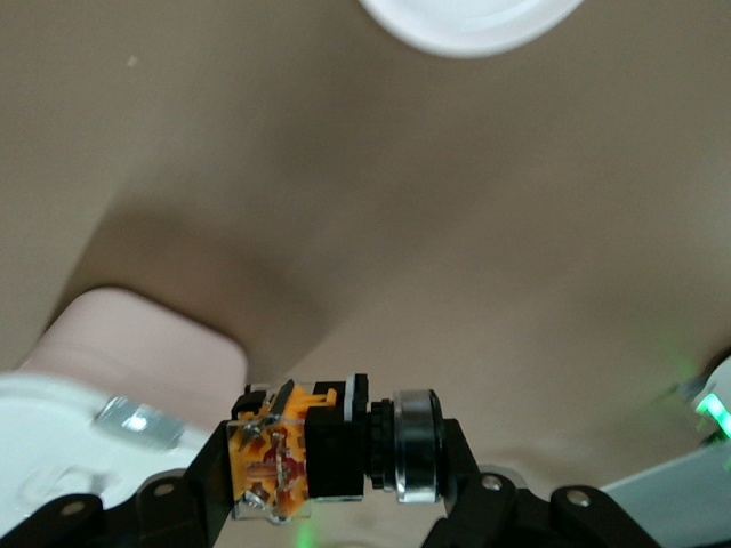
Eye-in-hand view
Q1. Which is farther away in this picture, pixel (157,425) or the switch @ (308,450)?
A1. pixel (157,425)

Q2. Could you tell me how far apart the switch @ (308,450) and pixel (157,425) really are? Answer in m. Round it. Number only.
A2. 0.29

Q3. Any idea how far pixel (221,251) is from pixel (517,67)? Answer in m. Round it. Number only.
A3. 0.30

